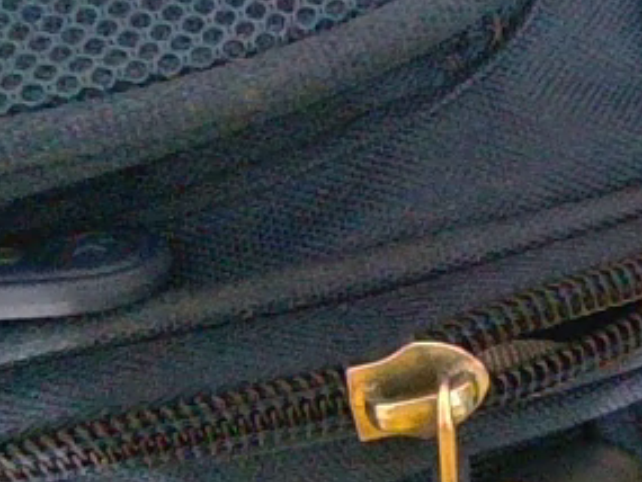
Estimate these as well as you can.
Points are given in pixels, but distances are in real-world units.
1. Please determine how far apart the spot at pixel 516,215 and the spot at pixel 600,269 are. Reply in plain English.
distance from the spot at pixel 516,215 to the spot at pixel 600,269 is roughly 0.012 m
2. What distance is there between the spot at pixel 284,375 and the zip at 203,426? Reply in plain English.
From the spot at pixel 284,375 to the zip at 203,426 it is 0.011 m.
